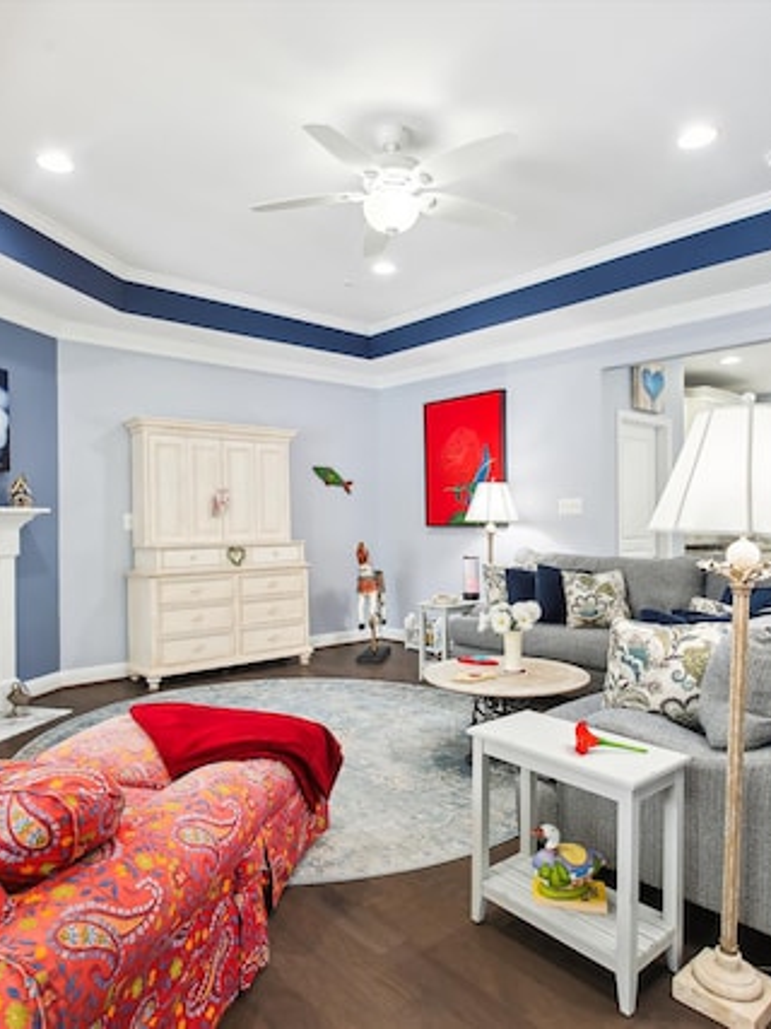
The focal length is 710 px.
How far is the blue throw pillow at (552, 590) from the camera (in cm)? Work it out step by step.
Edges: (548, 565), (551, 624)
Actual size: about 37.6 cm
Apparent size = sqrt((551 - 548)^2 + (624 - 565)^2) = 59 px
Distance = focal length * actual size / apparent size = 710 * 37.6 / 59 = 452.5 cm
